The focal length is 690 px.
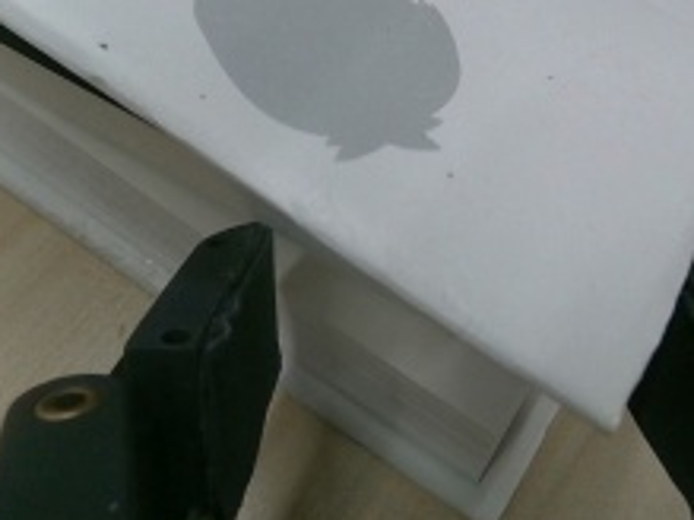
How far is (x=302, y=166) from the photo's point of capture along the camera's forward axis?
6.8 cm

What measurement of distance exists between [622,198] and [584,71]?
18 millimetres

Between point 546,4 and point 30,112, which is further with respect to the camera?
point 30,112

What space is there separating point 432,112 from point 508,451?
0.240 feet

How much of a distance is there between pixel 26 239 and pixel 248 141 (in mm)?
87

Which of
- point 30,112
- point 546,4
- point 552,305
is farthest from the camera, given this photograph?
point 30,112

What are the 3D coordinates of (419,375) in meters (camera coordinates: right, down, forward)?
(0.012, 0.019, 0.113)

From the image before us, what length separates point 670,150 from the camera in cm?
7.4

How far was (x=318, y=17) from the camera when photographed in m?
0.079

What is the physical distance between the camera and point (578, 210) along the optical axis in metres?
0.069

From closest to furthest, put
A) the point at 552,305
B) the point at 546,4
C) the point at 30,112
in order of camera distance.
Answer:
the point at 552,305
the point at 546,4
the point at 30,112

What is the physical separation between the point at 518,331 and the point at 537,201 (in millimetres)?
15

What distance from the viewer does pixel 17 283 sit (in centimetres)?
13.4

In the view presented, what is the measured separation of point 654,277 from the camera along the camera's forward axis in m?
0.065

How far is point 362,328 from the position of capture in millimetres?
114

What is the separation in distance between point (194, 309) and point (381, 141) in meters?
0.026

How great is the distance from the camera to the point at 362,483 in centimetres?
12.0

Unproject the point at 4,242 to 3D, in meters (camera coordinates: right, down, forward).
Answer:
(-0.067, -0.004, 0.138)

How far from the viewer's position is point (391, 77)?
7.5cm

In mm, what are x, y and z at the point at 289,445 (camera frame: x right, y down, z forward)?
(-10, 32, 123)

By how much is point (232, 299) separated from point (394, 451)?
5.9 cm
